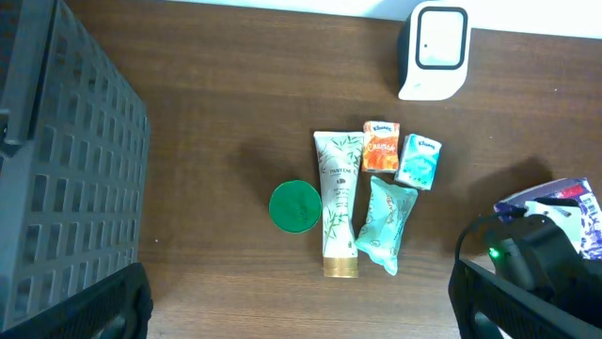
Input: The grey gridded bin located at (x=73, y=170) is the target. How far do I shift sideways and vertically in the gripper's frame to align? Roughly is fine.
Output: You'd move 20 centimeters left and 5 centimeters down.
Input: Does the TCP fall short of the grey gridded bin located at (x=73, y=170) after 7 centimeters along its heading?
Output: yes
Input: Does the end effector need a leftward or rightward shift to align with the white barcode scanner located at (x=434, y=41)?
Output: Looks like right.
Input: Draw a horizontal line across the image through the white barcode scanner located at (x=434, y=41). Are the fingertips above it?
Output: No.
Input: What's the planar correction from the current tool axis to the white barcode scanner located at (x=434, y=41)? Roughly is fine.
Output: Shift 19 centimeters right and 5 centimeters up.
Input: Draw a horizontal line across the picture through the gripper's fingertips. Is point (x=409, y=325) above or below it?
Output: Point (x=409, y=325) appears below the gripper's fingertips in the picture.
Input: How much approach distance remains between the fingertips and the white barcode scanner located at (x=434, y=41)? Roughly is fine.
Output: Something like 40 centimeters.
